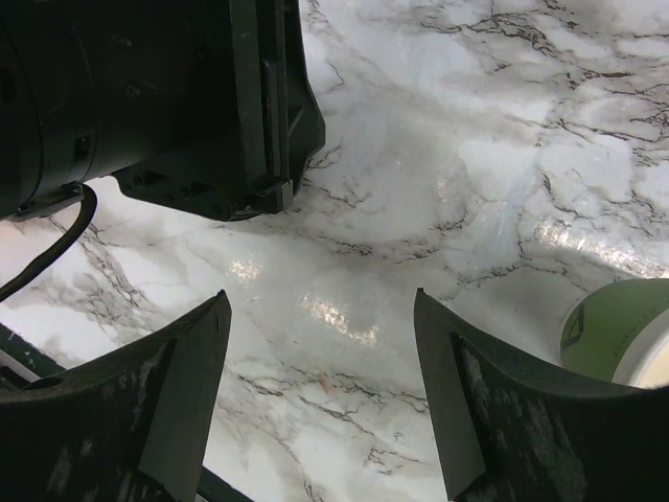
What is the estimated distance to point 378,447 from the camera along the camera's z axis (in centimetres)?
23.1

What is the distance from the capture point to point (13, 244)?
0.973ft

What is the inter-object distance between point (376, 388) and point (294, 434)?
0.06 meters

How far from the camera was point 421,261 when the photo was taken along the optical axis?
0.22 m

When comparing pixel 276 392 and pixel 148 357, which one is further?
pixel 276 392

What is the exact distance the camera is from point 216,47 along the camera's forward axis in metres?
0.10

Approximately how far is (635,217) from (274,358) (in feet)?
0.67

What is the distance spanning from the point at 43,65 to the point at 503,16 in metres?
0.21

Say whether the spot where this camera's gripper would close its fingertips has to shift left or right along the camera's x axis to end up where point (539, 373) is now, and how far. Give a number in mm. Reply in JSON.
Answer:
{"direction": "right", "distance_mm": 45}

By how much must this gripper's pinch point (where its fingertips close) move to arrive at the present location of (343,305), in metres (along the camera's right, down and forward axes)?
(0.009, 0.010, 0.084)

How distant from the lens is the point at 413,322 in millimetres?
223

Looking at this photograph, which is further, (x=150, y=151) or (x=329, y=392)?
(x=329, y=392)

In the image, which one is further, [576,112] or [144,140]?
[576,112]

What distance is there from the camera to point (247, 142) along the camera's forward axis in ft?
0.37

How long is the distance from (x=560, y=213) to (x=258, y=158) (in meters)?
0.16

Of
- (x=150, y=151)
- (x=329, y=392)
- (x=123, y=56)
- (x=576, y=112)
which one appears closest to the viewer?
(x=123, y=56)

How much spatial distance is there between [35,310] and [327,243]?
226mm

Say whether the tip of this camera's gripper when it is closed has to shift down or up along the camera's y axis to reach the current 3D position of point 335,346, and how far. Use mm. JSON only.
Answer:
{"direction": "down", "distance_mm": 34}

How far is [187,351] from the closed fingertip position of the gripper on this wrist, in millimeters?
54

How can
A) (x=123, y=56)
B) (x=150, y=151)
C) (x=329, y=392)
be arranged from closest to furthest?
(x=123, y=56), (x=150, y=151), (x=329, y=392)

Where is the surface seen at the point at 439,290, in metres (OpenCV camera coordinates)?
(0.055, 0.020, 0.219)

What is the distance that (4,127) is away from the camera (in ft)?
0.23

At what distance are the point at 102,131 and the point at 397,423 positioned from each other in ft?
0.67

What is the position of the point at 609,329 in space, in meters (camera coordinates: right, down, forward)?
(0.095, 0.027, 0.141)

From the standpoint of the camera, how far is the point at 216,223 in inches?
9.94

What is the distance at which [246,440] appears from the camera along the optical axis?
0.25m

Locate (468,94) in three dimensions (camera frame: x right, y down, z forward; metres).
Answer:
(0.068, -0.082, 0.212)
